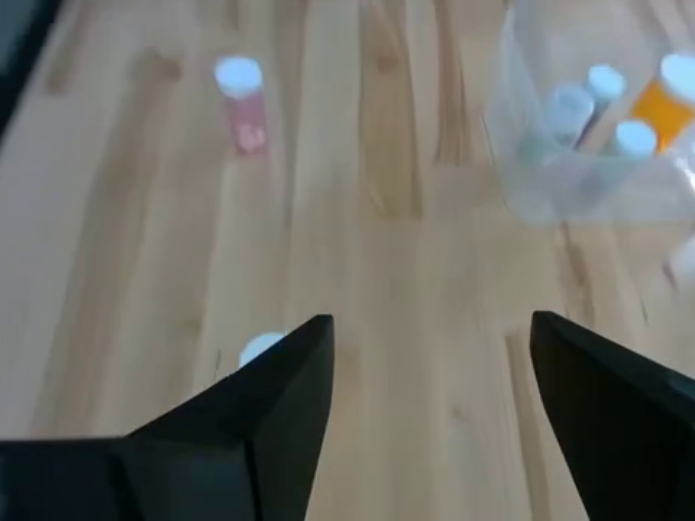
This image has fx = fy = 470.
Sweeping your gaze from the left side of the picture, which of the pink bottle at <238, 74> or the cap at <634, 135> would you notice later?
the cap
Suppose a robot drags the cap at <634, 135> a little to the right. Relative to the image, is that away from the centre or toward the centre?
away from the centre
